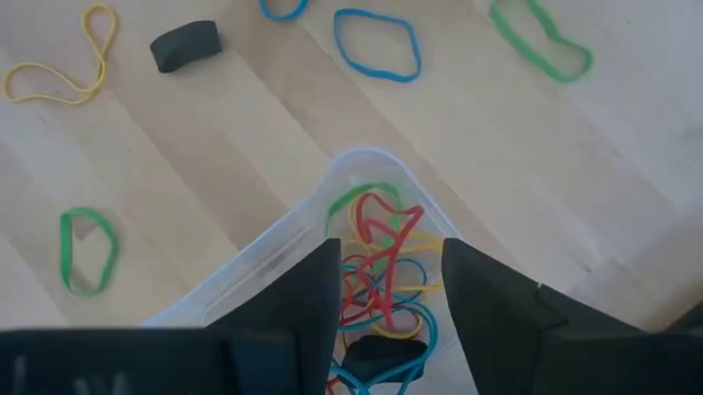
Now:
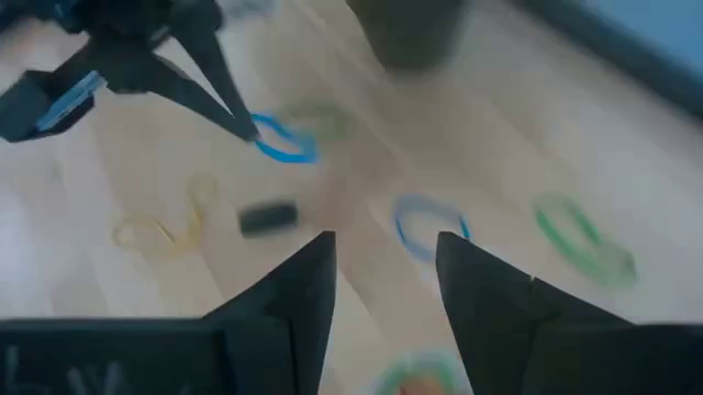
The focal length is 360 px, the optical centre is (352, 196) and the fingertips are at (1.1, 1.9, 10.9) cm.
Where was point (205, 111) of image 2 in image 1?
out of view
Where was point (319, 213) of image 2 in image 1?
[244, 37]
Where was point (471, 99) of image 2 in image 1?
out of view
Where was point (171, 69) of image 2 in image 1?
out of view
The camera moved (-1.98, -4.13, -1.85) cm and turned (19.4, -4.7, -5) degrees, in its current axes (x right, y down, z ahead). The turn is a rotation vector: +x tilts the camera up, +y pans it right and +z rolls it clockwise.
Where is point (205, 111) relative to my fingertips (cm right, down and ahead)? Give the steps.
Same point in image 1: out of view, so can't triangulate
Estimated depth ≈ 21.5 cm
Right of the camera = (x − centre x) × depth / focal length = (205 − 352) × 21.5 / 360 = -8.8 cm
Down from the camera = (y − centre y) × depth / focal length = (111 − 196) × 21.5 / 360 = -5.1 cm
From the fingertips = (right, down, depth) − fingertips = (-8.8, -5.1, 21.5) − (1.1, 1.9, 10.9) = (-9.9, -7.0, 10.6) cm
Between the fingers? no
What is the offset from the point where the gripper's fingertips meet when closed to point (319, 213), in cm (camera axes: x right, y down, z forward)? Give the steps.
Same point in image 1: (244, 37)
Lens distortion: small
With the camera's turn undone = (244, 37) rotated by (-19.4, 4.7, 5) degrees = (291, 163)
Parallax in y = 163 − 213 = -50 px
Pixels from centre = 163 − 196 = -33 px
Depth = (focal length × move down − pixels from centre × move ahead) / parallax = (360 × (-4.13) − (-33) × (-1.85)) / (-50) = (-1486.8 − 61.05) / (-50) = -1547.85 / (-50) = 31.0 cm
Right of the camera = (x − centre x) × depth / focal length = (319 − 352) × 31.0 / 360 = -2.8 cm
Down from the camera = (y − centre y) × depth / focal length = (213 − 196) × 31.0 / 360 = 1.5 cm
From the fingertips = (right, down, depth) − fingertips = (-2.8, 1.5, 31.0) − (1.1, 1.9, 10.9) = (-3.9, -0.4, 20.1) cm
Between the fingers? no
